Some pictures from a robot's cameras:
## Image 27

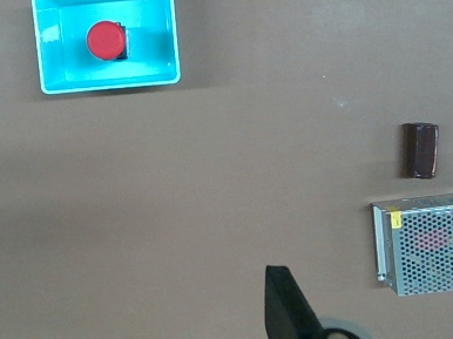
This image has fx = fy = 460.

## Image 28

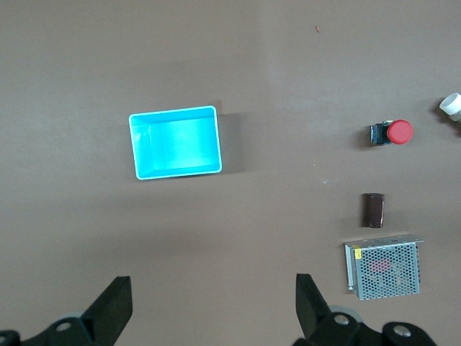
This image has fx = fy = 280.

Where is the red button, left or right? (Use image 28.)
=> Right
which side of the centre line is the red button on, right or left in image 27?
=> Left
